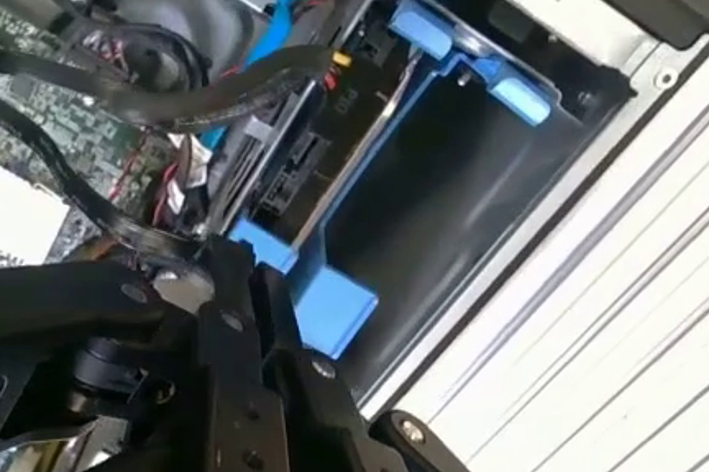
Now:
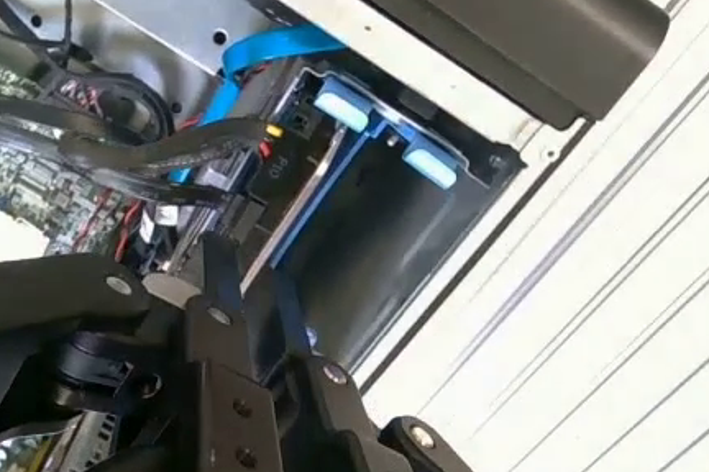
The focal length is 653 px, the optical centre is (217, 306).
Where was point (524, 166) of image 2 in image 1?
[633, 94]
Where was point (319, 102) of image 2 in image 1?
[394, 25]
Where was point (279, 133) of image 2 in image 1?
[348, 62]
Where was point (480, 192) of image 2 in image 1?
[572, 131]
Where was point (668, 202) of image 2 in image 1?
out of view
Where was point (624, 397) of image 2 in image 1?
[678, 376]
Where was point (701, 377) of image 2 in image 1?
out of view
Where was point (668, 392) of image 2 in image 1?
out of view
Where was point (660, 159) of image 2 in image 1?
out of view
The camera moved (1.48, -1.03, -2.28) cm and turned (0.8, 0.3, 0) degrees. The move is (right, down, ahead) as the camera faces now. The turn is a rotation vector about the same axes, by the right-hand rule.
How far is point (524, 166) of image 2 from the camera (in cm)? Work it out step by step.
In image 1: (633, 94)
Lens distortion: small
Without the rotation = (633, 94) rotated by (-0.8, -0.3, 0) degrees = (626, 105)
Shift in x = 626 - 524 = 102 px
Pixels from centre = 626 - 217 = 409 px
Depth = (focal length * move right - pixels from centre * move ahead) / shift = (653 * 1.48 - 409 * (-2.28)) / 102 = (966.44 - (-932.52)) / 102 = 1898.96 / 102 = 18.6 cm
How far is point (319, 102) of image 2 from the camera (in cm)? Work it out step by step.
In image 1: (394, 25)
Lens distortion: small
Without the rotation = (394, 25) rotated by (-0.8, -0.3, 0) degrees = (389, 36)
Shift in x = 389 - 319 = 70 px
Pixels from centre = 389 - 217 = 172 px
Depth = (focal length * move right - pixels from centre * move ahead) / shift = (653 * 1.48 - 172 * (-2.28)) / 70 = (966.44 - (-392.16)) / 70 = 1358.6 / 70 = 19.4 cm
